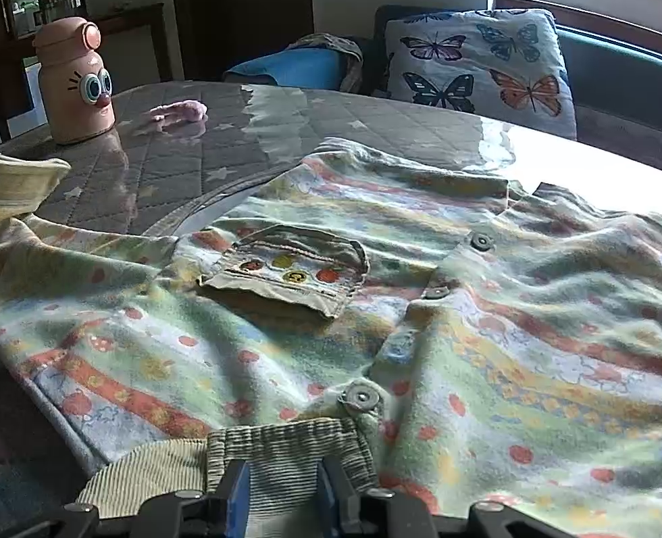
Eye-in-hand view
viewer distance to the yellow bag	not in the image
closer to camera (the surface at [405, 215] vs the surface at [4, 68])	the surface at [405, 215]
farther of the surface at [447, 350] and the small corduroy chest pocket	the small corduroy chest pocket
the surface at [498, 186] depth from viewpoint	368 mm
